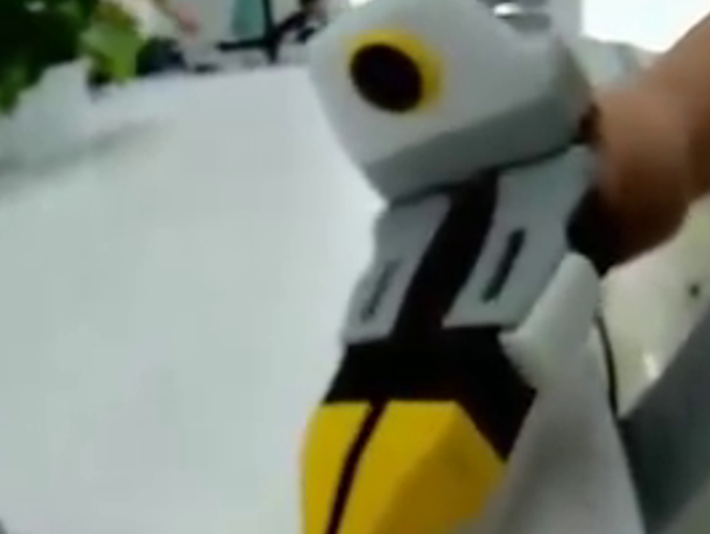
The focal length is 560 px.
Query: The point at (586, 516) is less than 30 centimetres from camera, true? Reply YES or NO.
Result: YES
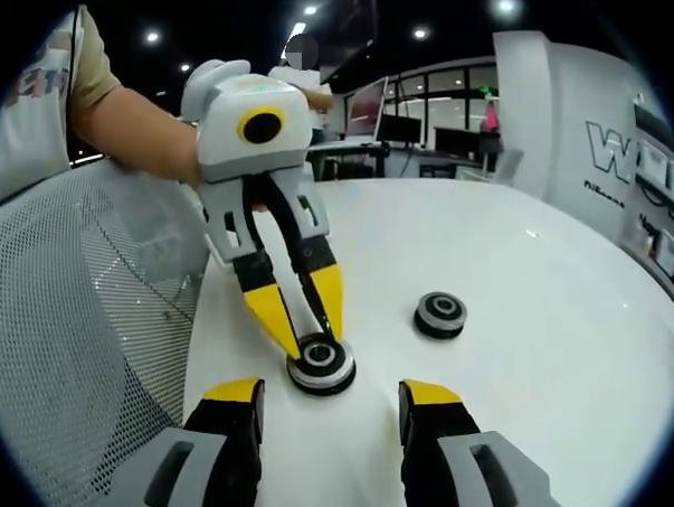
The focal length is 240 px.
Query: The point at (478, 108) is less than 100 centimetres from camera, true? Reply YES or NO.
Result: NO
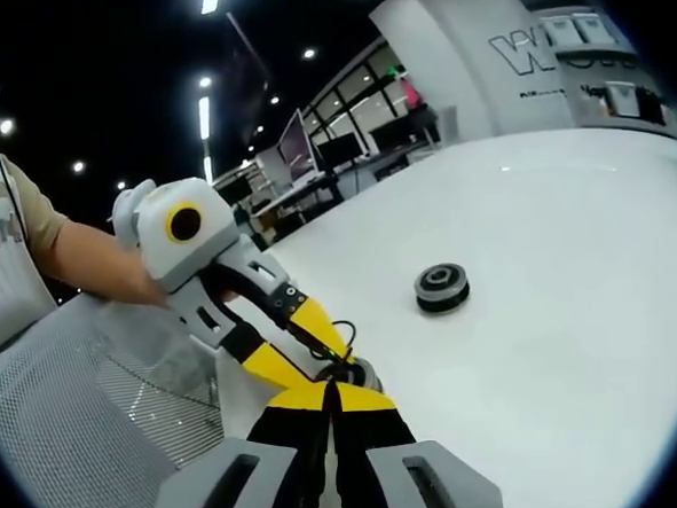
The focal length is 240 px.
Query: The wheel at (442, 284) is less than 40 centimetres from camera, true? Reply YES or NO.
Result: YES
